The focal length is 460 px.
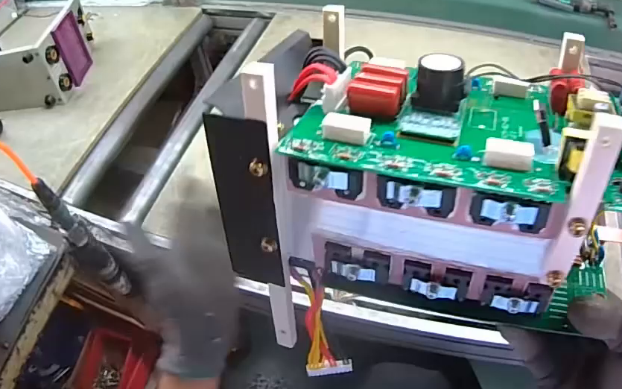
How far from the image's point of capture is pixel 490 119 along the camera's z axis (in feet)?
0.771

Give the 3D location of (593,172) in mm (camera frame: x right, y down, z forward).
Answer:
(118, -6, 165)

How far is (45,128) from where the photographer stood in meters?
0.823

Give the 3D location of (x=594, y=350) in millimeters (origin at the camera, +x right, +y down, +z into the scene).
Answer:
(171, 102, 232)

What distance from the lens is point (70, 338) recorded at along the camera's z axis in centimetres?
86.6

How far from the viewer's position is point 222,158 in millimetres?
238

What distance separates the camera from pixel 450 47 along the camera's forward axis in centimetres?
82.6

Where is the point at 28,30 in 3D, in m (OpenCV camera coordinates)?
(-0.804, -0.431, 1.050)

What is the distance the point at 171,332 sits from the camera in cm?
35.7

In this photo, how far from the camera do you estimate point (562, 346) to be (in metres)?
0.235

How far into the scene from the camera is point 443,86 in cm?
22.4

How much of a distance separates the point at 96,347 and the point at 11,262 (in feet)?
1.278

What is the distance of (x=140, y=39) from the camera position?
3.273 ft
